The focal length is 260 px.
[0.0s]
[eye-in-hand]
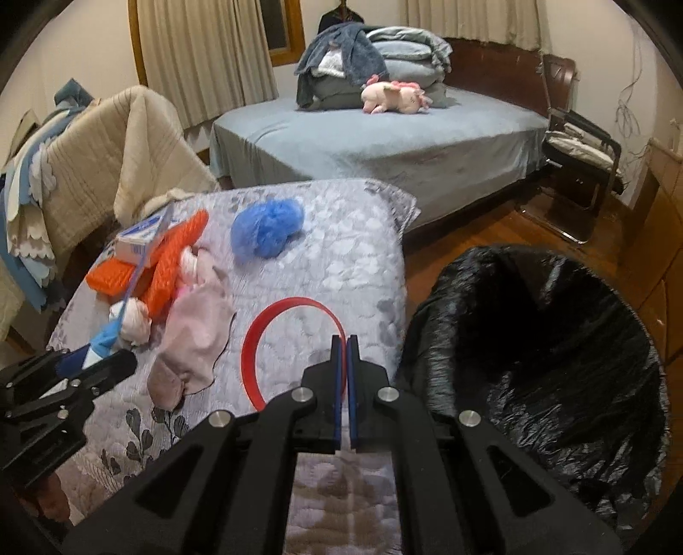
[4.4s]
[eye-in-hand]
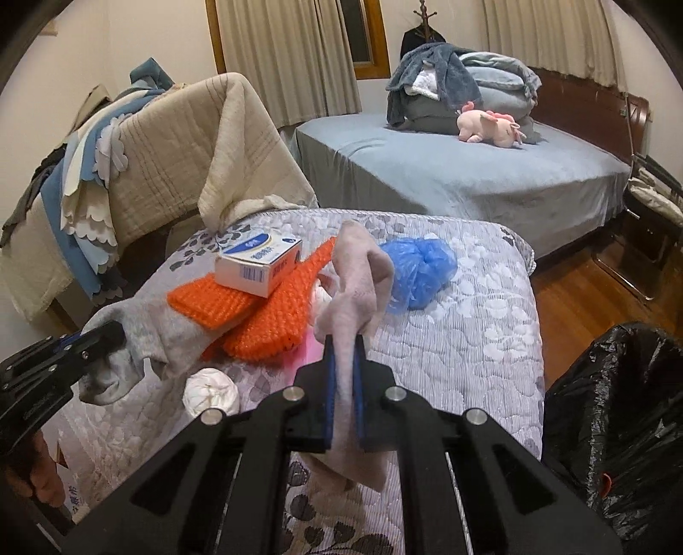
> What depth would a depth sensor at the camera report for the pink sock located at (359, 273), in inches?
4.5 inches
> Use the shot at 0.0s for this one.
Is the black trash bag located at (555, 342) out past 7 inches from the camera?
Yep
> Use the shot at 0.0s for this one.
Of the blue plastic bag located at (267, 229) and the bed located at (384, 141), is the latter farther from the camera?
Yep
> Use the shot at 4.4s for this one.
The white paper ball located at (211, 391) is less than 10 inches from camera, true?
Yep
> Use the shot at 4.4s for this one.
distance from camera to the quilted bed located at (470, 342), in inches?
8.5 inches
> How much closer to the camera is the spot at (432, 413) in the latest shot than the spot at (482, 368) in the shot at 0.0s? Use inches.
7.7 inches
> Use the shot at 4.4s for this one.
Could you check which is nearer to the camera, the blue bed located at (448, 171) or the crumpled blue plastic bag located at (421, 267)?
The crumpled blue plastic bag
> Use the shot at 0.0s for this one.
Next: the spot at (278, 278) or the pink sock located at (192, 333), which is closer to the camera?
The pink sock located at (192, 333)
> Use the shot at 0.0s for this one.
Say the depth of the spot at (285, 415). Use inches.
2.7 inches
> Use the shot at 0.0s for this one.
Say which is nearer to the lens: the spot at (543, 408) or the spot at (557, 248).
The spot at (543, 408)
